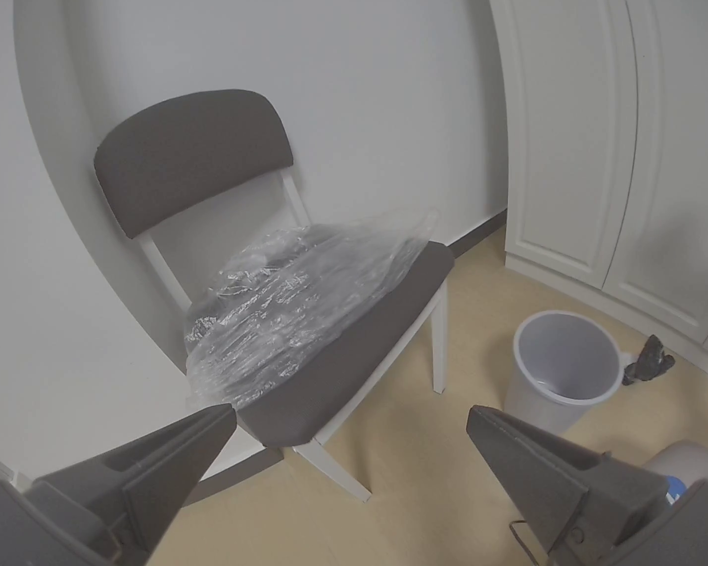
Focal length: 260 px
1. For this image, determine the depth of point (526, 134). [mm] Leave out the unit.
638
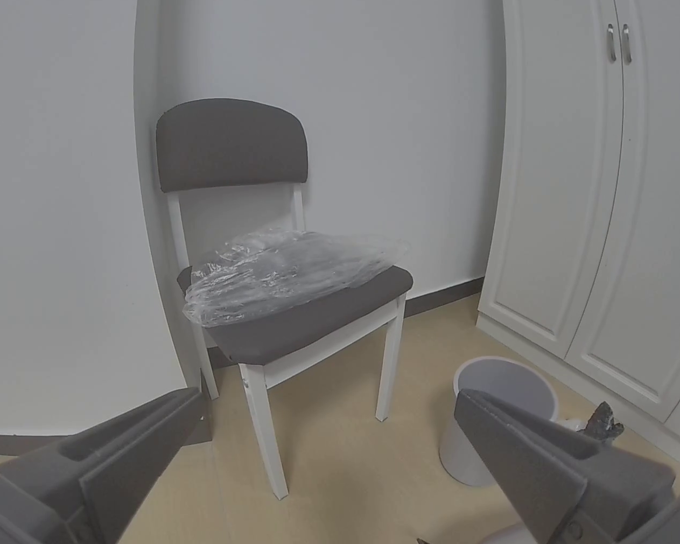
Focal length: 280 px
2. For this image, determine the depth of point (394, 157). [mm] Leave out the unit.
902
